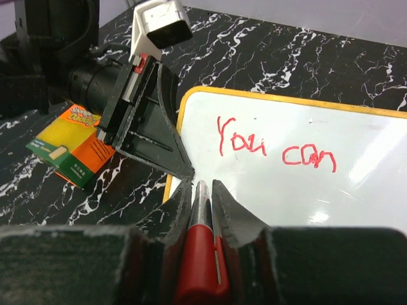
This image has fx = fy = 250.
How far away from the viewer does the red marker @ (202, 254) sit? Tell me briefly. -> The depth is 74 mm.
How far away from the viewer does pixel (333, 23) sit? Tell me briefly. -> The depth is 531 mm.
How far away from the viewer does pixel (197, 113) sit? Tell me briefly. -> The depth is 256 mm.
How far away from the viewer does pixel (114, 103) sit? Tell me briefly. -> The depth is 238 mm.
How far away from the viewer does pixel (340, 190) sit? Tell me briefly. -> The depth is 217 mm.
